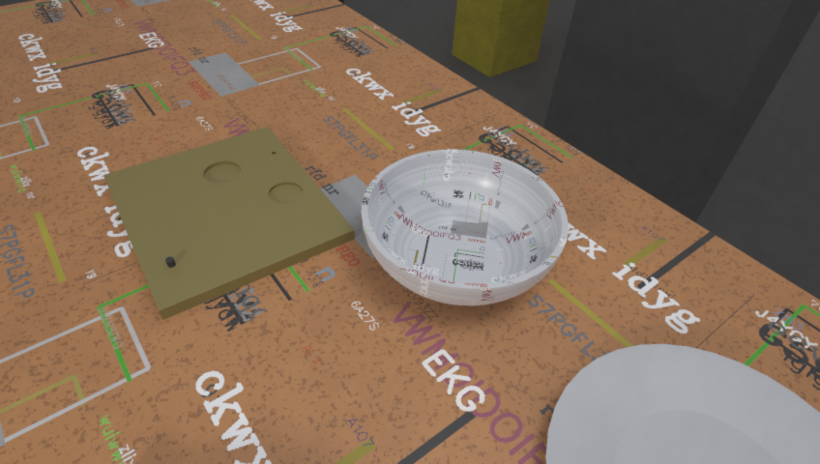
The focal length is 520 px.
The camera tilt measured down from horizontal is 44 degrees.
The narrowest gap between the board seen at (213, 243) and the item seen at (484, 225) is 0.025 meters.
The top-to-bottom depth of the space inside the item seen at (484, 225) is 0.054 meters.
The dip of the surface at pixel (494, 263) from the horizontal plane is 0 degrees.
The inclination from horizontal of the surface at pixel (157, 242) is 0 degrees.
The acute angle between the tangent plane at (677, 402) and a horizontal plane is 22 degrees.
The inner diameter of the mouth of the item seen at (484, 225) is 0.151 meters.
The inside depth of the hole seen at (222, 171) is 0.004 meters.
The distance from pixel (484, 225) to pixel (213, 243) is 0.234 meters.
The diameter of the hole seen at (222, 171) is 0.034 meters.
